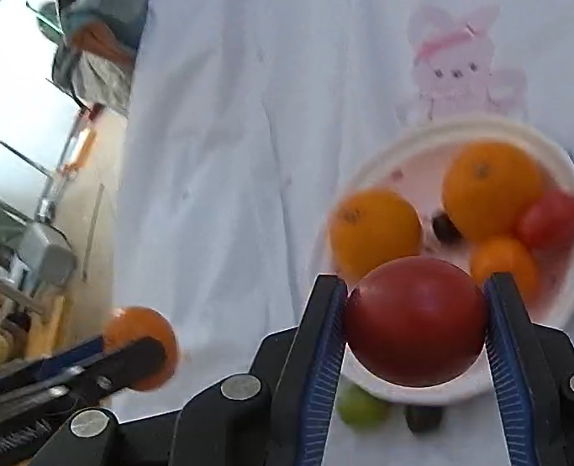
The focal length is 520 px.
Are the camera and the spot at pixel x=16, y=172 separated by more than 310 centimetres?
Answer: No
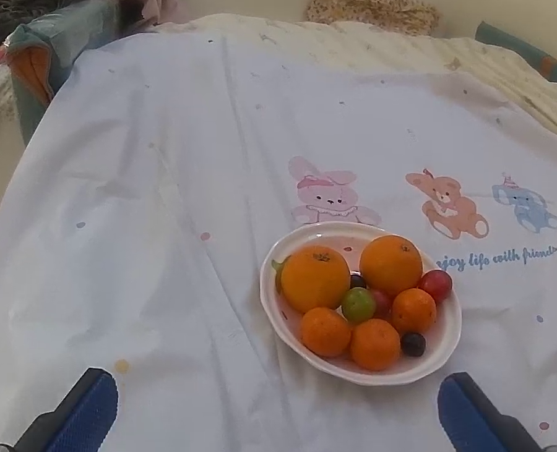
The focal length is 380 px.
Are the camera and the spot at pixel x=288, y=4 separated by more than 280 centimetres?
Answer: No
